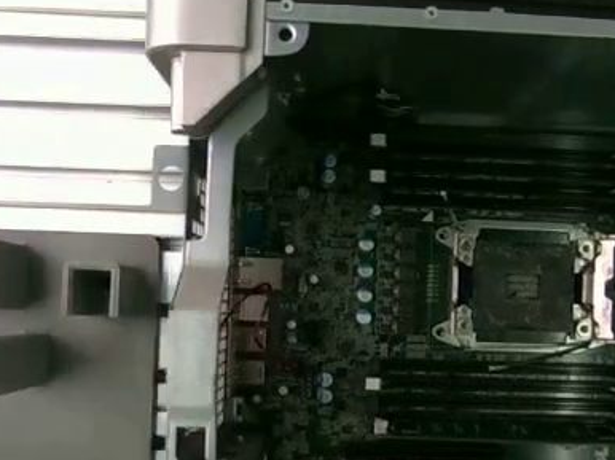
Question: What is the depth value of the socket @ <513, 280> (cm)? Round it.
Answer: 36

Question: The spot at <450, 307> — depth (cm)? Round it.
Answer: 36

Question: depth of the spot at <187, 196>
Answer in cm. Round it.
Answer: 23

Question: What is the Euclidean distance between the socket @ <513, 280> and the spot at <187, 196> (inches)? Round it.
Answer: 8

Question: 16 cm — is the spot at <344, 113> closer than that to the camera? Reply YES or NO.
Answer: NO

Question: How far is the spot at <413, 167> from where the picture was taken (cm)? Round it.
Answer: 36

